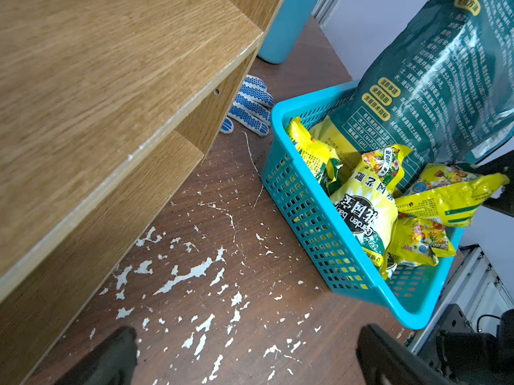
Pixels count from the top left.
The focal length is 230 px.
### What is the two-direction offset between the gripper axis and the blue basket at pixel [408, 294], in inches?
Shift 7.5 inches right and 4.6 inches down.

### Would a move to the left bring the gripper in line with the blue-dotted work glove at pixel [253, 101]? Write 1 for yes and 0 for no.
0

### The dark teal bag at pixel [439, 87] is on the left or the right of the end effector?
The dark teal bag at pixel [439, 87]? right.

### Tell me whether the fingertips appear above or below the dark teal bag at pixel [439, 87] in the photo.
The fingertips appear below the dark teal bag at pixel [439, 87] in the photo.

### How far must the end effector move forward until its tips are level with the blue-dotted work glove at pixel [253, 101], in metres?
Roughly 0.365 metres.

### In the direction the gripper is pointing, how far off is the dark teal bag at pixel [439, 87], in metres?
0.216 metres from the fingertips.

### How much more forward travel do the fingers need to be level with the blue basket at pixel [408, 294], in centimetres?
Roughly 13.3 centimetres.

